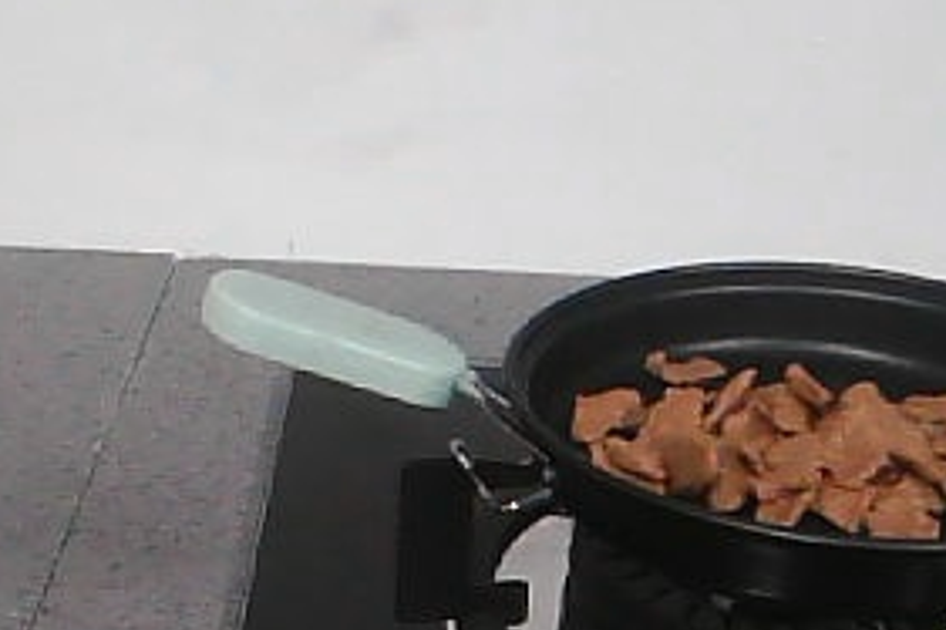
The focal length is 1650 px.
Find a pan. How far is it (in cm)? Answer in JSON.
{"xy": [907, 331], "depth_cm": 48.9}
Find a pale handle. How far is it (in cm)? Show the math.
Pixel: (284, 321)
Edge pixels: (204, 296), (464, 378)
Span in pixels = sqrt((464 - 204)^2 + (378 - 296)^2) = 273 px
True span ≈ 6.5 cm
Distance = focal length * true span / span in pixels = 1650 * 6.5 / 273 = 39.3 cm
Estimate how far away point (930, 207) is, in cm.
69.4
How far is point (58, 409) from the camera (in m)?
0.59
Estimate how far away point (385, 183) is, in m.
0.70
